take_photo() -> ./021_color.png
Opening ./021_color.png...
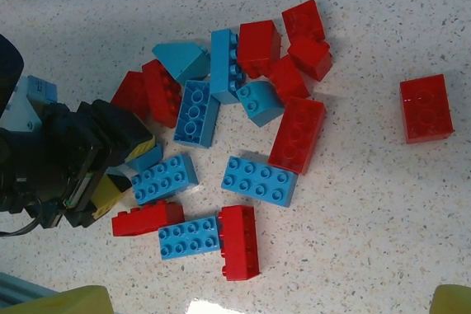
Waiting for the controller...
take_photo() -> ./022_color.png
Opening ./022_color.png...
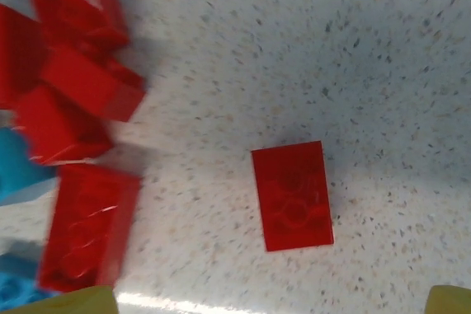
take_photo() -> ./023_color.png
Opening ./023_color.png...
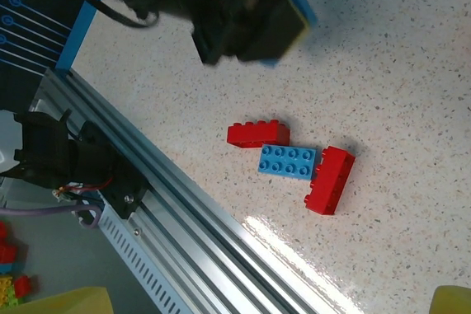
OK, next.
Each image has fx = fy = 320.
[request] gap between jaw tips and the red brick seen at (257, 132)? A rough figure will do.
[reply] 27 centimetres.
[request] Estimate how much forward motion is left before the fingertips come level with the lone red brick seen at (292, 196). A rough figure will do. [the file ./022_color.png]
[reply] 6 centimetres.
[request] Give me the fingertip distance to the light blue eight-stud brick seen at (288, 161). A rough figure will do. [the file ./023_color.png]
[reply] 25 centimetres.
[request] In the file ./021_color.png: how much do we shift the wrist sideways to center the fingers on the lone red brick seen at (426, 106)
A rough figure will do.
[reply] 12 centimetres right.
